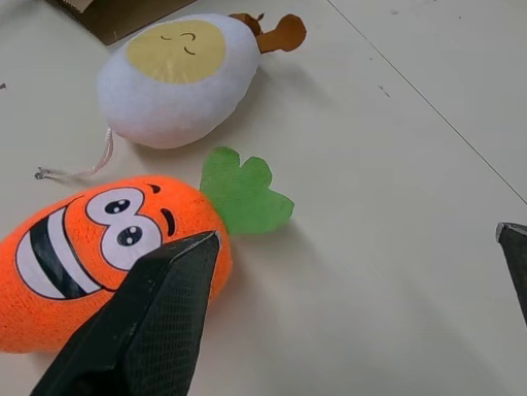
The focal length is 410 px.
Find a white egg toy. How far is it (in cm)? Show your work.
Location: (173, 84)
Endpoints: (119, 48), (205, 135)
Size in the image = sqrt((205 - 119)^2 + (135 - 48)^2) = 122 px
Real size ≈ 6.2 cm
Depth = focal length * real size / size in the image = 410 * 6.2 / 122 = 20.8 cm
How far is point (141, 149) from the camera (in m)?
0.230
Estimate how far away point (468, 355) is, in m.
0.186
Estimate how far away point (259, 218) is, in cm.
18.3
